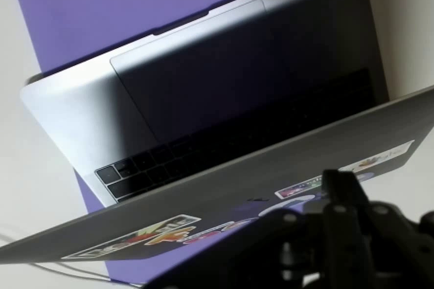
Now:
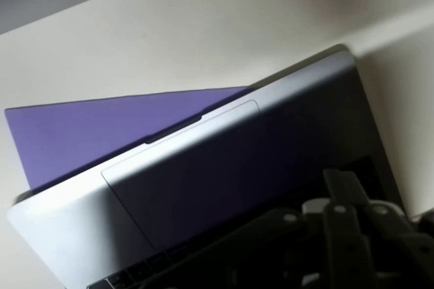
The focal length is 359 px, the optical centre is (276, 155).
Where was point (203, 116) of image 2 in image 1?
[211, 11]
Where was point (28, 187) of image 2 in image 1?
[39, 69]
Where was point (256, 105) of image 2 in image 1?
[262, 4]
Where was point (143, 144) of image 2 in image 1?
[151, 35]
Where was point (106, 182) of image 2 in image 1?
[115, 71]
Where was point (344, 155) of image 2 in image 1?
[343, 65]
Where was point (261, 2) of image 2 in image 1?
out of view
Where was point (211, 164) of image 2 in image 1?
[215, 62]
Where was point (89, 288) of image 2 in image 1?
[96, 172]
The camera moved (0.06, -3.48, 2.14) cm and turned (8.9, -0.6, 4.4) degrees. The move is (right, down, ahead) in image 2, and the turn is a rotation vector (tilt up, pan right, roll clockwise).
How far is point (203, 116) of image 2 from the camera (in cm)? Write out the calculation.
Same point in image 1: (211, 11)
Lens distortion: small
Without the rotation = (211, 11) rotated by (-8.9, 0.6, -4.4) degrees = (210, 77)
Parallax in y = 77 - 116 = -39 px
Pixels from centre = 77 - 155 = -78 px
Depth = (focal length * move down - pixels from centre * move ahead) / parallax = (359 * (-3.48) - (-78) * 2.14) / (-39) = (-1249.32 - (-166.92)) / (-39) = -1082.4 / (-39) = 27.8 cm
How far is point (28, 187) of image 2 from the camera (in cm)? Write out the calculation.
Same point in image 1: (39, 69)
Lens distortion: small
Without the rotation = (39, 69) rotated by (-8.9, 0.6, -4.4) degrees = (46, 144)
Parallax in y = 144 - 187 = -43 px
Pixels from centre = 144 - 155 = -11 px
Depth = (focal length * move down - pixels from centre * move ahead) / parallax = (359 * (-3.48) - (-11) * 2.14) / (-43) = (-1249.32 - (-23.54)) / (-43) = -1225.78 / (-43) = 28.5 cm
